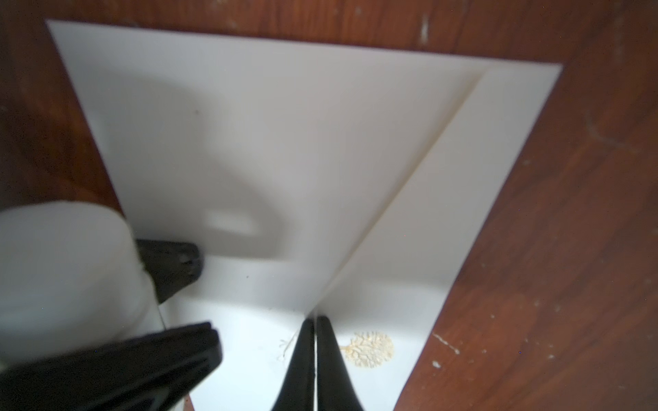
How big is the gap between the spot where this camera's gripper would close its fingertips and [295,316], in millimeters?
10

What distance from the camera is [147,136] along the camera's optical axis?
0.06 m

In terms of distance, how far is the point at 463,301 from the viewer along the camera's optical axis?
3.34 inches

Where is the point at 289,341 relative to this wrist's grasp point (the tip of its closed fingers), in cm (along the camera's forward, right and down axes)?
(0.6, -1.0, 0.7)

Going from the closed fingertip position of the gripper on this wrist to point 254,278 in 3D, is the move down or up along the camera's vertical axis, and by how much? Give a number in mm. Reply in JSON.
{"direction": "up", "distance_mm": 24}

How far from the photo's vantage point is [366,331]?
95 mm

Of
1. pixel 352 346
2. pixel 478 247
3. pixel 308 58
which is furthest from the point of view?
pixel 352 346

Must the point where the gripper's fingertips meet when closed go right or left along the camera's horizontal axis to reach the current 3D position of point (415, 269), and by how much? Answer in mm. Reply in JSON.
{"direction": "right", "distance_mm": 35}

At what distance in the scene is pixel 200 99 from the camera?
0.186 ft

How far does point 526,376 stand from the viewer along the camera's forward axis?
10.5 cm

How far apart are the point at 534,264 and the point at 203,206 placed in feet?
0.35

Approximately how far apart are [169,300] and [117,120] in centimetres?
6.6

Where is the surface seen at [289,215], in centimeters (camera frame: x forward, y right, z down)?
(7.1, -0.8, 0.4)

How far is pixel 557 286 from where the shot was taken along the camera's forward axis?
79 millimetres

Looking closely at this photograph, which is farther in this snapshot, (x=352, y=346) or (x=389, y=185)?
(x=352, y=346)

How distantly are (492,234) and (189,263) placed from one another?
0.318 feet

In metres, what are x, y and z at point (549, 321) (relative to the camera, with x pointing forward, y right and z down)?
(0.087, 0.089, 0.043)

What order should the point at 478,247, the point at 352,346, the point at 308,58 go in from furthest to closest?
the point at 352,346, the point at 478,247, the point at 308,58

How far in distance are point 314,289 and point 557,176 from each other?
0.08m

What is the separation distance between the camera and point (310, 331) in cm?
8.4

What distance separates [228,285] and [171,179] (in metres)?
0.04

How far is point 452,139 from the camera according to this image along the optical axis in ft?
0.19

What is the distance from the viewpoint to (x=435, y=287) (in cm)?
8.2

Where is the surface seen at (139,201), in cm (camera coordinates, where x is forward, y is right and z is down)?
(7.2, -5.5, 0.0)

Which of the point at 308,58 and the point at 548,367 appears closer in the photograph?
the point at 308,58

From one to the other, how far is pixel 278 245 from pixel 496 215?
0.219ft

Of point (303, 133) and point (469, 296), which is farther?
point (469, 296)
